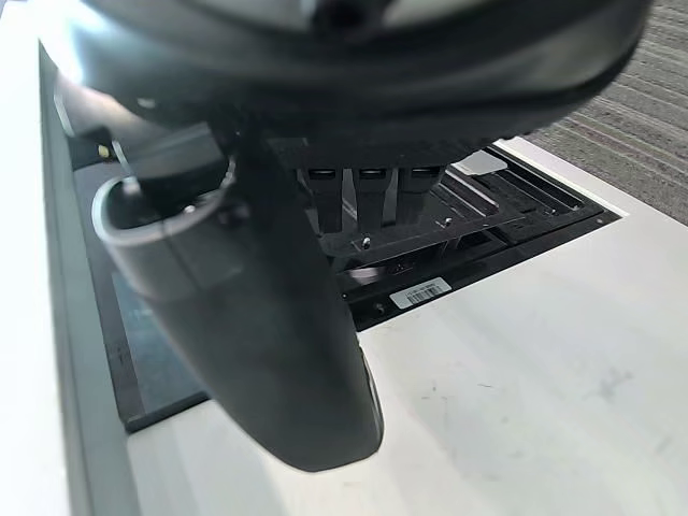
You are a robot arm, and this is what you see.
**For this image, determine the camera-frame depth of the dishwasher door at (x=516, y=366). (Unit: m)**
That's 0.204 m.

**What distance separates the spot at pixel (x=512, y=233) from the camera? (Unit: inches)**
It's about 13.3 in away.

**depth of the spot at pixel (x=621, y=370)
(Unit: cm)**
About 21.9 cm from the camera.

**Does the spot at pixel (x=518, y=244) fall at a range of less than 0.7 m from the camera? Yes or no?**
Yes

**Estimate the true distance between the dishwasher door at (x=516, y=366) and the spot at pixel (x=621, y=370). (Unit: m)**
Somewhere around 0.082 m.

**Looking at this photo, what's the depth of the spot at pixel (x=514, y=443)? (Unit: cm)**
Maybe 16.5 cm.

